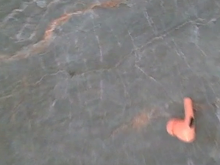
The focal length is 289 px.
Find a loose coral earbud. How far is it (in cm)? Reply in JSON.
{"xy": [182, 125], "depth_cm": 21.5}
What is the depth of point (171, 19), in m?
0.225
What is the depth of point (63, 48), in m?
0.251
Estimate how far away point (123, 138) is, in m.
0.241
